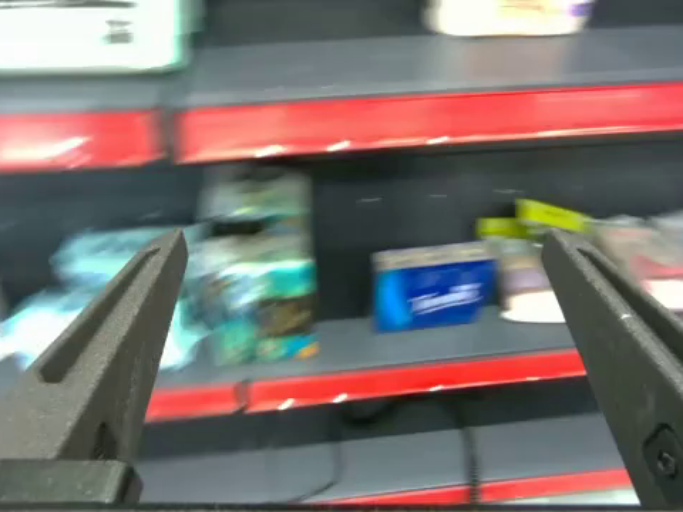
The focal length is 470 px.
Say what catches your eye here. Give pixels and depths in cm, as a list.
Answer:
- small blue tissue pack (437, 285): 65.5 cm

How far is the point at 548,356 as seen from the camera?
692 millimetres

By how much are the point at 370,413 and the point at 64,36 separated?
0.87 m

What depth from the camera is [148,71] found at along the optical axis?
420 mm

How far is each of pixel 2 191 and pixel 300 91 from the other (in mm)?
609

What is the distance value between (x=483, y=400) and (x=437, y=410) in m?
0.11

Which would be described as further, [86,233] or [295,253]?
[86,233]

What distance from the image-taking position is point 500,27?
19.36 inches

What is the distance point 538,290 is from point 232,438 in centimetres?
68.3

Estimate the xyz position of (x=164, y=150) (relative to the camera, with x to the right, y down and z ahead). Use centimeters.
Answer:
(-14.9, -8.9, 39.1)

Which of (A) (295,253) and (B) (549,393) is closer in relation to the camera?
(A) (295,253)

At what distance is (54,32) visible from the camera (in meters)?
0.41

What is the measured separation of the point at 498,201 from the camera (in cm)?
85.2

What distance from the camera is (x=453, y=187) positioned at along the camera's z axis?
2.690ft

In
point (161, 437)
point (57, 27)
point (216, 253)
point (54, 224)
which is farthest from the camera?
point (161, 437)

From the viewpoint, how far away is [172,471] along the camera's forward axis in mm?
940

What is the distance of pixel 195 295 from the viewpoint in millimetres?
624

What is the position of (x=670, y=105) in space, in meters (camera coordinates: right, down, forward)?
(0.290, -0.132, 0.419)
